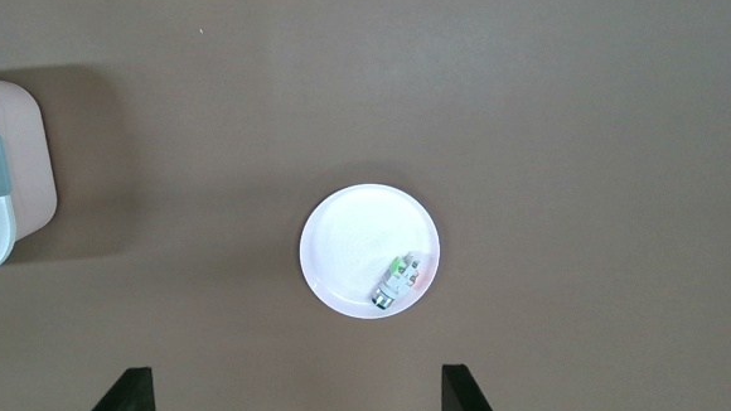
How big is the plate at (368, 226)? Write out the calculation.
True span: about 18.4 cm
Edges: (300, 251), (439, 251)
Apparent span = 439 - 300 = 139 px
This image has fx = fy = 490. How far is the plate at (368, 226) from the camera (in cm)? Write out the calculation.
Distance from the camera = focal length * true span / apparent span = 490 * 18.4 / 139 = 64.9 cm
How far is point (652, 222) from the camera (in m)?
0.644
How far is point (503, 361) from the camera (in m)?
0.686
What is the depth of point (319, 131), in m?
0.635
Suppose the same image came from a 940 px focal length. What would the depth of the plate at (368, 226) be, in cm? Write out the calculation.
Distance from the camera = focal length * true span / apparent span = 940 * 18.4 / 139 = 124.4 cm
